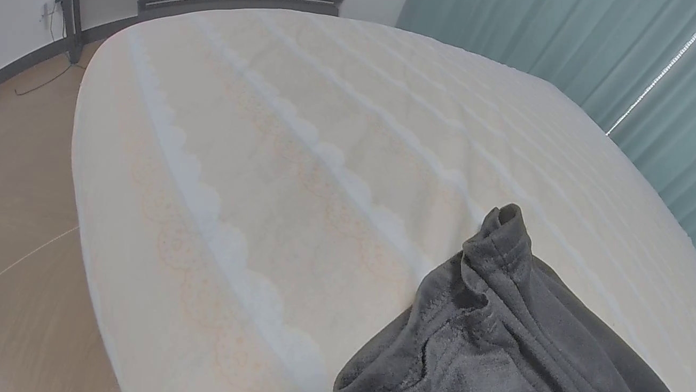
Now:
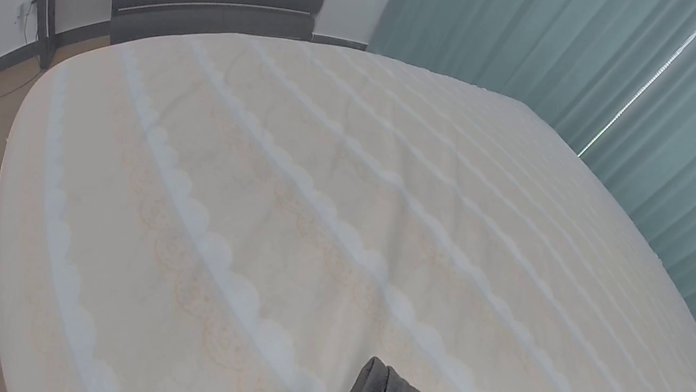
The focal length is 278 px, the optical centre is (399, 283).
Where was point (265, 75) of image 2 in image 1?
[330, 41]
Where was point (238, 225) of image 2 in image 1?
[343, 139]
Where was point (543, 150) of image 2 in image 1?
[574, 124]
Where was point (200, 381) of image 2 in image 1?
[326, 243]
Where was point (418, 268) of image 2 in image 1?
[489, 189]
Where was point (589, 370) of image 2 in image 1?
[634, 301]
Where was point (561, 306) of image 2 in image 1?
[604, 244]
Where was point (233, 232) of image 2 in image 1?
[340, 143]
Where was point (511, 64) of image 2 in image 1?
[536, 46]
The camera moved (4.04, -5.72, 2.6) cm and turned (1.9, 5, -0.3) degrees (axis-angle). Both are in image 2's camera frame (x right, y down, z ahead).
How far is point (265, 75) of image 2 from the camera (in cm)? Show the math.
Same point in image 1: (330, 41)
Lens distortion: too large to triangulate
Estimated depth ≈ 23.8 cm
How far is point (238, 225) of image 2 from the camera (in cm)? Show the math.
Same point in image 1: (343, 139)
Lens distortion: too large to triangulate
Estimated depth ≈ 14.4 cm
